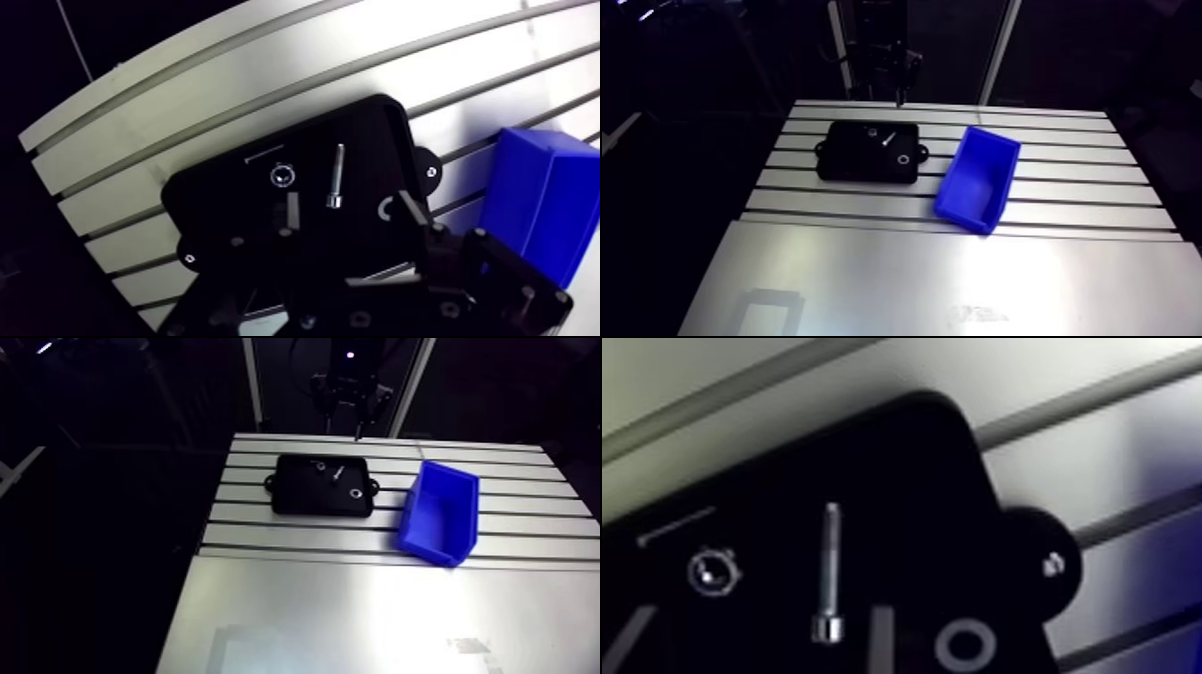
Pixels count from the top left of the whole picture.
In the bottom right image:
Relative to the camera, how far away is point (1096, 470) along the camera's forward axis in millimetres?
263

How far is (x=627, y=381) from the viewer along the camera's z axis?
0.25m

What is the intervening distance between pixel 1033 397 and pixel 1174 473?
0.204 ft

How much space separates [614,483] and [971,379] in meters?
0.14

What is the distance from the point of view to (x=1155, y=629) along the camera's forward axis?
291 millimetres

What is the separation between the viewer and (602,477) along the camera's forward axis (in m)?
0.26

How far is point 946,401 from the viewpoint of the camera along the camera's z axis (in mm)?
245

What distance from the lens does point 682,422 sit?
0.857 ft

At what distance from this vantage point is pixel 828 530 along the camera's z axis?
25.3 cm

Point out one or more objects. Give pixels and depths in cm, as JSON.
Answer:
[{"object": "washer", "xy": [965, 644], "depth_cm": 27.4}, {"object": "hex nut", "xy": [709, 570], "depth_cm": 25.9}, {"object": "black tray", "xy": [917, 470], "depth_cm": 24.9}]

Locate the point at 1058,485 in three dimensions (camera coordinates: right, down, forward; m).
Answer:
(0.057, -0.008, 0.266)

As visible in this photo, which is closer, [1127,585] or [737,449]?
[737,449]

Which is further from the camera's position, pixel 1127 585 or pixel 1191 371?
pixel 1127 585

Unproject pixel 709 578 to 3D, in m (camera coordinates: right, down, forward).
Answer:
(-0.069, 0.026, 0.259)

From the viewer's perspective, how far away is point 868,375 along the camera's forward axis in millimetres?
251

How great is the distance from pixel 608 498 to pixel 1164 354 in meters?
0.21

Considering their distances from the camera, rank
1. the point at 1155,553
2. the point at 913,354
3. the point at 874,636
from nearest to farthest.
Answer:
1. the point at 874,636
2. the point at 913,354
3. the point at 1155,553

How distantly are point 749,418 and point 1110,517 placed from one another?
0.14 meters
